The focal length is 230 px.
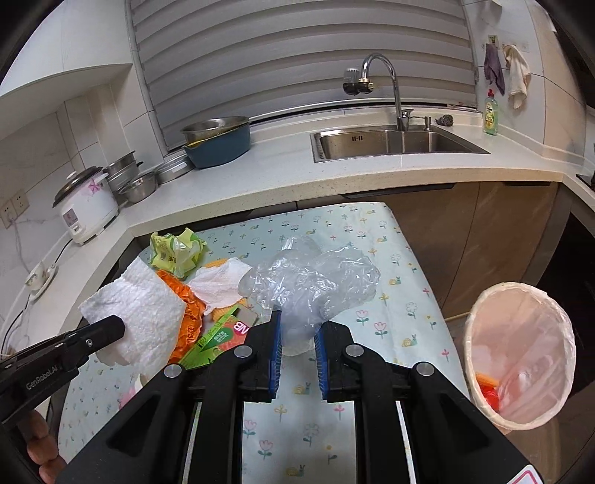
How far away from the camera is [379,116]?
0.850 metres

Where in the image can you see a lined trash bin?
[521, 354]

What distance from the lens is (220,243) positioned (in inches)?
19.24

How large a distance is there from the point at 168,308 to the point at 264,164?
1.880ft

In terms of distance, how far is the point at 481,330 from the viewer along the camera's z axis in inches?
12.61

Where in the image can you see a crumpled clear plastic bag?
(316, 283)

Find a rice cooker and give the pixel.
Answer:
(87, 209)

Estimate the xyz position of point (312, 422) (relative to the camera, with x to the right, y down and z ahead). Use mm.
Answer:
(14, 177, 189)

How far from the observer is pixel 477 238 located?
0.579 metres

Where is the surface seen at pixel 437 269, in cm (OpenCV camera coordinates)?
(46.0, 6.3, 66.5)

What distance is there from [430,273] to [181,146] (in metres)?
1.239

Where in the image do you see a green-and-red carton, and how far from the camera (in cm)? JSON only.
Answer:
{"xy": [219, 337], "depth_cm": 26.7}

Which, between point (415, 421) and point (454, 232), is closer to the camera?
point (415, 421)

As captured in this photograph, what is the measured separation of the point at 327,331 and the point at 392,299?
0.228 meters

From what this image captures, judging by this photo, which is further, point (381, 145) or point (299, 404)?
point (381, 145)

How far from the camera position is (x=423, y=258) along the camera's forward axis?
63.4 centimetres

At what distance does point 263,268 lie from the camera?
0.145m

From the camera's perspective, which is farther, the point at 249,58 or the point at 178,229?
the point at 249,58

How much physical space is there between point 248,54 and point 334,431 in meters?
1.180

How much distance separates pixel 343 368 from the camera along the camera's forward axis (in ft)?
0.244

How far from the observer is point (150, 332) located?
0.148m

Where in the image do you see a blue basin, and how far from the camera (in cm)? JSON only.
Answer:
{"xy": [219, 145], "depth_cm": 71.5}

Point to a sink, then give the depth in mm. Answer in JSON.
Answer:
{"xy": [391, 143], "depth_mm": 841}
